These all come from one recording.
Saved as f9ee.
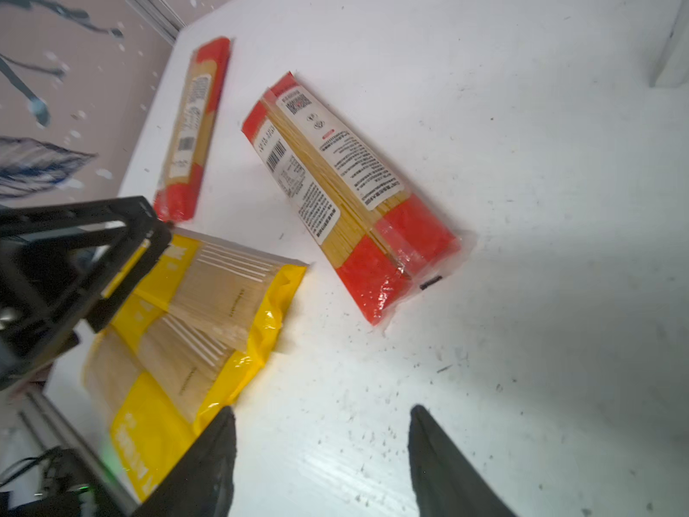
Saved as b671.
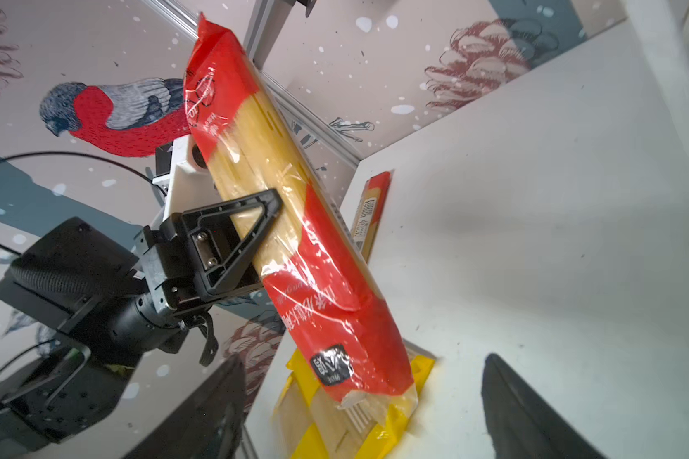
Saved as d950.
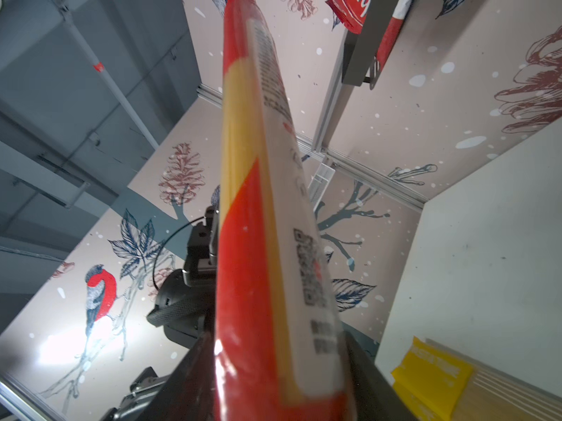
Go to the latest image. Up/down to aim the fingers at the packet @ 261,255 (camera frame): Up.
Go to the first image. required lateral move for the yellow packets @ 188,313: Left.
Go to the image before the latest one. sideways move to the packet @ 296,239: 1.8 in left.
